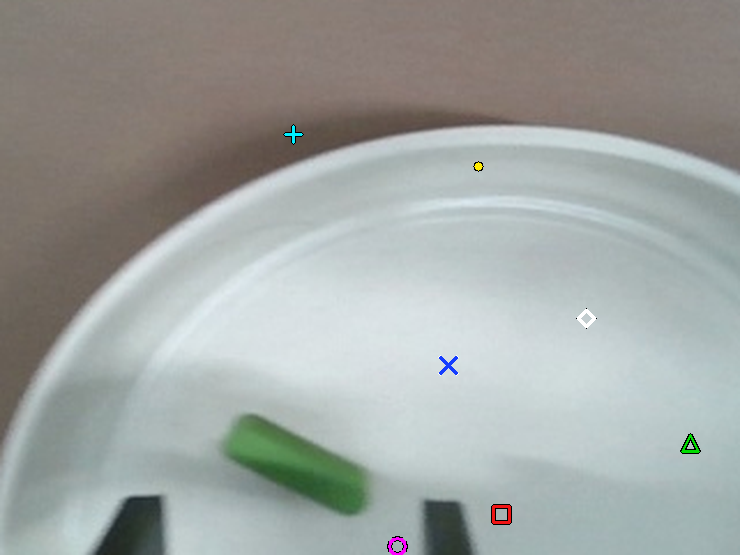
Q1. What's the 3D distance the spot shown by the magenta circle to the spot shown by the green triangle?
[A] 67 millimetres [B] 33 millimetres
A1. A

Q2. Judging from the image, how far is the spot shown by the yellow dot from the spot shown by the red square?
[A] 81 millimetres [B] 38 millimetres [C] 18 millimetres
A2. A

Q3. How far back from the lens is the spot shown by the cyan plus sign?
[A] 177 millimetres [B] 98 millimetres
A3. A

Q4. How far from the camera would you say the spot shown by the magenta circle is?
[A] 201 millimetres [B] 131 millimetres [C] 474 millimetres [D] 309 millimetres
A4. A

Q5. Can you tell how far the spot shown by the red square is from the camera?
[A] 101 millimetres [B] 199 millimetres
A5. B

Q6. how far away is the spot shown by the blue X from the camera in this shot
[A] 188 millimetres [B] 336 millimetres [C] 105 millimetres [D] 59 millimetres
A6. A

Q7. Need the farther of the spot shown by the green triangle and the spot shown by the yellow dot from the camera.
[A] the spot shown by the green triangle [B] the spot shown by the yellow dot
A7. A

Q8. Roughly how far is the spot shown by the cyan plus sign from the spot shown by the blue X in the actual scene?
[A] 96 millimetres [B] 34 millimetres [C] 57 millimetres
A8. C

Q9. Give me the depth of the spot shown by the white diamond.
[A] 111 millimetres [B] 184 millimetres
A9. B

